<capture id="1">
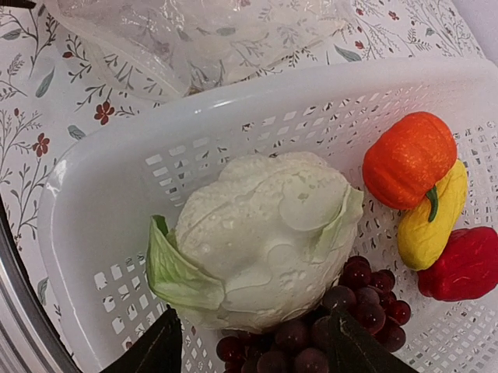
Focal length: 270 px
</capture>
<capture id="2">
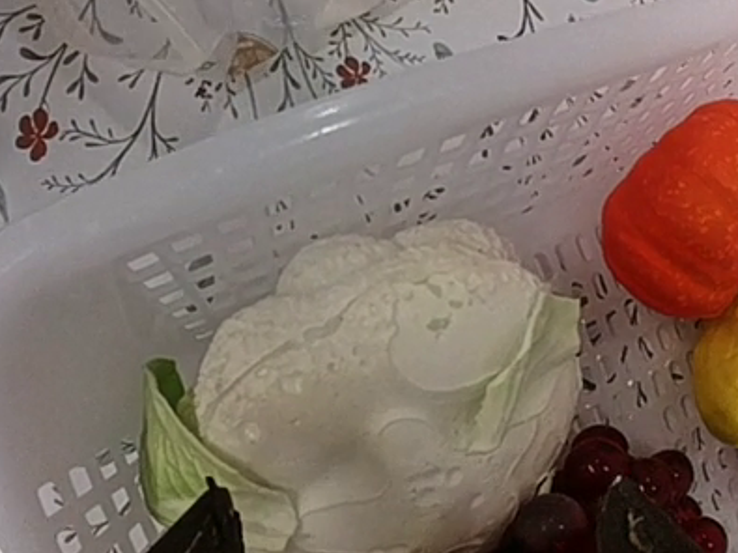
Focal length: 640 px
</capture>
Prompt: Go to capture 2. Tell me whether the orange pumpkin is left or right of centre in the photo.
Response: right

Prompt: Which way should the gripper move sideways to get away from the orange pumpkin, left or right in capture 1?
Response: left

